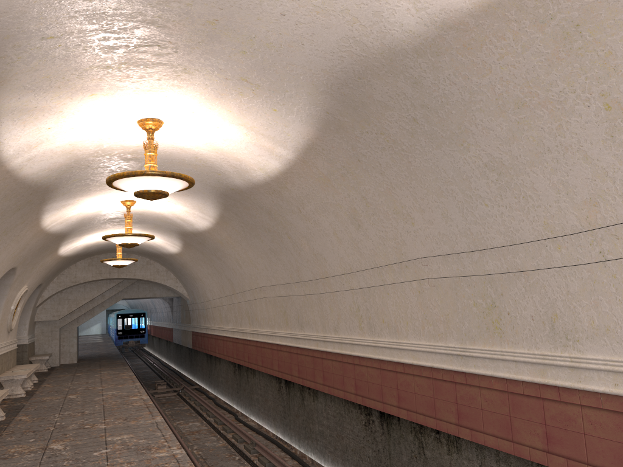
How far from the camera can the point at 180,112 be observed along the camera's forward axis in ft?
20.3

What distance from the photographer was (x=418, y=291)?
6118 millimetres

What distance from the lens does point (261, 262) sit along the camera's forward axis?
35.6ft

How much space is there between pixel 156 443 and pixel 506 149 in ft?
19.3

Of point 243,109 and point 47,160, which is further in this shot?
point 47,160

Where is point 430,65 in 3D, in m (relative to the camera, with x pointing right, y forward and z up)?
(0.89, 4.05, 1.26)

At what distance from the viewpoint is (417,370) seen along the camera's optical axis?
6306mm

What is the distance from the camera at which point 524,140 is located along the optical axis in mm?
3986

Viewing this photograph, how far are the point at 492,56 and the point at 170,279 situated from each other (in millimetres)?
18112

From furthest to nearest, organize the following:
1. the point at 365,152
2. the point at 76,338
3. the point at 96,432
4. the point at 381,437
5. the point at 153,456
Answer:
the point at 76,338 > the point at 96,432 > the point at 381,437 > the point at 153,456 > the point at 365,152

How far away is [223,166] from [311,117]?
104 inches

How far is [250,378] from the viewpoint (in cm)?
1352

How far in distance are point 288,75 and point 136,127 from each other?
8.36ft

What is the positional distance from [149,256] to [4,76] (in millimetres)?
15597

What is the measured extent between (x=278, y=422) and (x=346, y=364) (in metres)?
4.08

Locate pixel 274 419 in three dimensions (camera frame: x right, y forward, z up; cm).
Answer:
(-80, 1168, -402)

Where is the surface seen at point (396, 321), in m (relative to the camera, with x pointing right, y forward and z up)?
(1.06, 6.67, -1.09)

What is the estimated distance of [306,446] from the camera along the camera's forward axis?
989 cm

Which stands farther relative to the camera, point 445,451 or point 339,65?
point 445,451

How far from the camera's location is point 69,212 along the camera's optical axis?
34.3ft

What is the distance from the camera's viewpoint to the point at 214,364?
17634mm

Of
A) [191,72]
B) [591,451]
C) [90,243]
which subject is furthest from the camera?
[90,243]

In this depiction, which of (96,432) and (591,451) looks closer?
(591,451)
